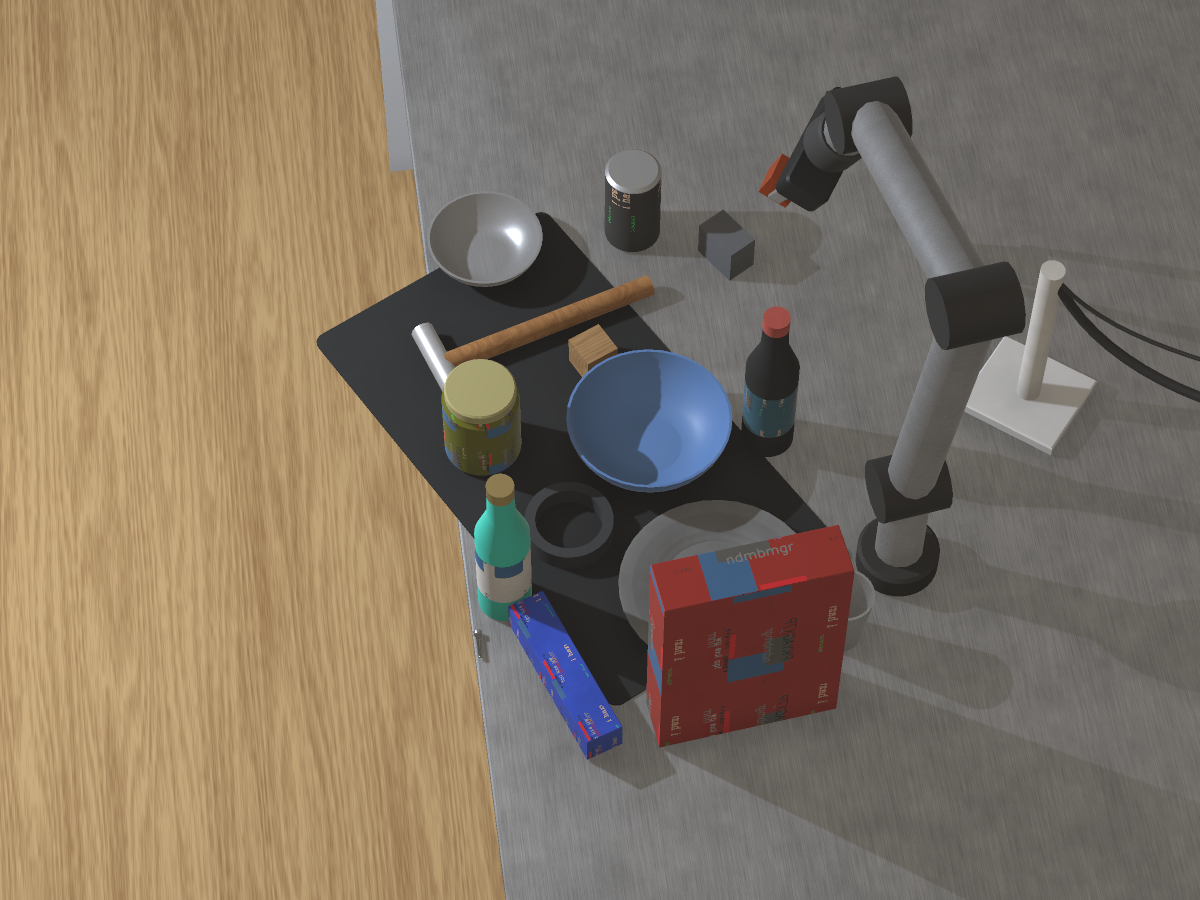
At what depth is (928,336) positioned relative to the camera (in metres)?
3.698

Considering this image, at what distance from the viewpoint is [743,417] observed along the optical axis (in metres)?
3.576

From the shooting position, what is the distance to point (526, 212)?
3.750 meters

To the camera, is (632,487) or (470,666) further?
(470,666)

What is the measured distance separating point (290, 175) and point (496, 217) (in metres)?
1.178

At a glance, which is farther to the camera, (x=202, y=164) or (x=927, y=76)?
(x=202, y=164)

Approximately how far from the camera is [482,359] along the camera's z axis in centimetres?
353.3

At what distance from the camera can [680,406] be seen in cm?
362.6

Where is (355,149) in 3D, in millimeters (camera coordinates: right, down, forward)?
(-380, -468, 4913)

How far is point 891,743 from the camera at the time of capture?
340.4 centimetres

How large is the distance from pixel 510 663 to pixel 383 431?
3.991ft

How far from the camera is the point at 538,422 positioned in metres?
3.628

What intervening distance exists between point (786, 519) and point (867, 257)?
1.263 feet

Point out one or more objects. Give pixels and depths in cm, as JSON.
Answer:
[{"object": "can", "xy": [632, 200], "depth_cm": 367.5}, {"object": "block", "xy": [726, 245], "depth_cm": 370.9}]

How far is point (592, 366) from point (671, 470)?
156mm

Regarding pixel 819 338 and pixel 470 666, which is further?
pixel 470 666

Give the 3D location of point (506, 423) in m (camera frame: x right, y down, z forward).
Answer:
(-0.104, -0.029, 3.513)

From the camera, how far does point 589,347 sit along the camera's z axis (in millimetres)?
3636
